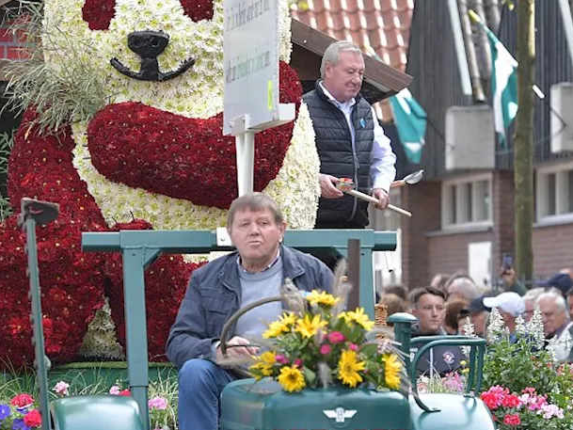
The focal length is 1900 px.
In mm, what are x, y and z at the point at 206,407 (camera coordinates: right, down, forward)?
(-290, 700, 6897)

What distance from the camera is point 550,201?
28.9m

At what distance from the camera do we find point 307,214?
37.2ft

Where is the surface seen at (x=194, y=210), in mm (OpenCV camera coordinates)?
(-541, -27, 11145)

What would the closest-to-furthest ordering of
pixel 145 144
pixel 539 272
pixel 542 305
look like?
pixel 145 144 < pixel 542 305 < pixel 539 272

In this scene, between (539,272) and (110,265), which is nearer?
(110,265)

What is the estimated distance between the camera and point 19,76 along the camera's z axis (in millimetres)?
11642

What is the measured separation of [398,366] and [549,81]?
852 inches

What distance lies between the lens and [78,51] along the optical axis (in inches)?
438

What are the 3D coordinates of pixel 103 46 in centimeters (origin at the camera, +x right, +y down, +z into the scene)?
(-106, -98, 1104)

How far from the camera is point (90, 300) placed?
35.8 feet

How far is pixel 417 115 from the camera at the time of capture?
90.7 ft

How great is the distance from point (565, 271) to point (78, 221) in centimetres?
1060

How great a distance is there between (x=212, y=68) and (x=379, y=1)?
24621mm

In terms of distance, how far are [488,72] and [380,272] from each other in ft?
11.9

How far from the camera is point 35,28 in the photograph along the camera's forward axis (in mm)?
11954

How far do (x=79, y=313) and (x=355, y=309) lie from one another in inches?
180

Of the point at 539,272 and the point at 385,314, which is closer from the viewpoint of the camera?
the point at 385,314

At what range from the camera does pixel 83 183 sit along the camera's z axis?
11.2 meters

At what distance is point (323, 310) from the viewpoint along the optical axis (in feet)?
20.9

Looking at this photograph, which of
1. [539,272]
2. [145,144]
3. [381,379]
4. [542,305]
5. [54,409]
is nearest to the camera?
[381,379]

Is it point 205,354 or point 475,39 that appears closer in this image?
point 205,354

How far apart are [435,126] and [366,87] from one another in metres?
17.6
